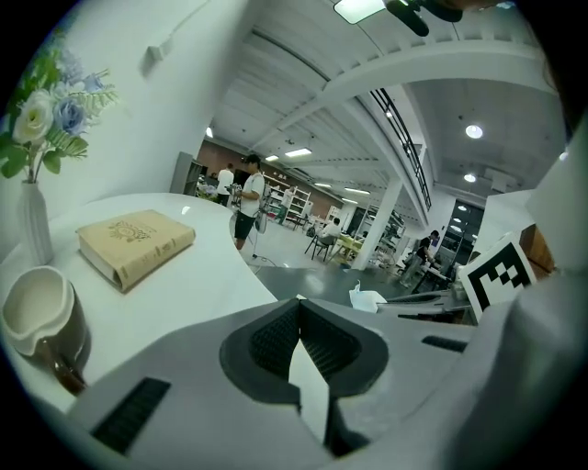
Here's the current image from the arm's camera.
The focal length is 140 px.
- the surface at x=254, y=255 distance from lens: 231.5 cm
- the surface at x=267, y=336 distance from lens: 6.6 cm
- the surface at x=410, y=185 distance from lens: 289.0 cm
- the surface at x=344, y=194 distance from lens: 474.7 cm
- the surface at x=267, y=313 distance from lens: 7.9 cm
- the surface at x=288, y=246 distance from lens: 341.6 cm
